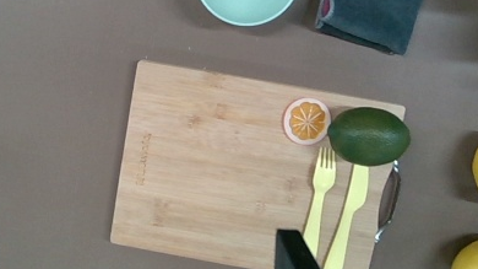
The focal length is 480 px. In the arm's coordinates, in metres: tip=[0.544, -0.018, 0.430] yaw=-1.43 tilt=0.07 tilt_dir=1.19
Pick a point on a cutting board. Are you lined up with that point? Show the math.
Cutting board: at (197, 181)
Going straight down, the gripper lands at: (180, 88)
Gap right in the image: about 0.021 m
Gap up in the image: about -0.116 m
Image right, in the arm's axes = (cos(yaw), sin(yaw)) = (cos(-1.43), sin(-1.43)) = (0.140, -0.990)
Image up, in the arm's axes = (-sin(yaw), cos(yaw)) = (0.990, 0.140)
Move = gap right * image right + gap up * image up = 0.021 * (0.140, -0.990) + (-0.116) * (0.990, 0.140) = (-0.112, -0.037) m
Target = tip + move = (0.544, -0.018) + (-0.112, -0.037) = (0.432, -0.055) m
Distance to move = sqrt((-0.112)^2 + (-0.037)^2) = 0.118 m
Lined up (within 0.02 m)? 0.118 >= 0.02, so no
